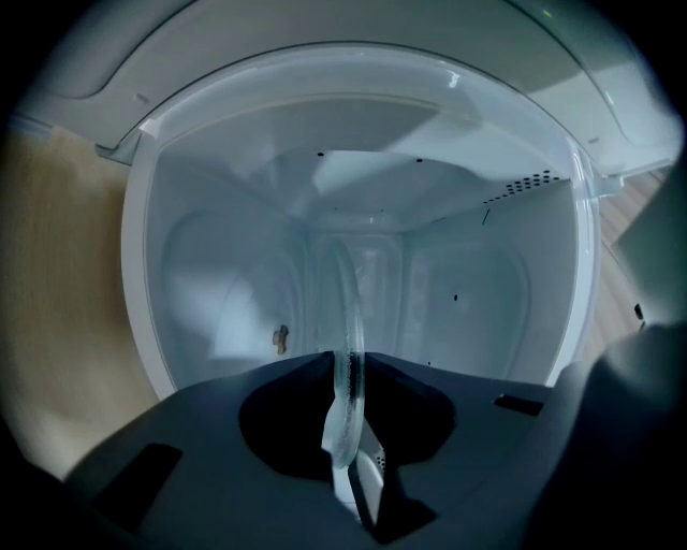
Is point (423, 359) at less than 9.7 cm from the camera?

No.

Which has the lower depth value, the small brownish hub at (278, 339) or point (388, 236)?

small brownish hub at (278, 339)

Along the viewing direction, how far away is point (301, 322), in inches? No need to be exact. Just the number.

9

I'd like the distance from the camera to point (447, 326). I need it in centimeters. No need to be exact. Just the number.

18

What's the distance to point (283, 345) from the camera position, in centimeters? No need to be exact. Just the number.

18

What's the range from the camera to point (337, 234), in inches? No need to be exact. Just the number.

10

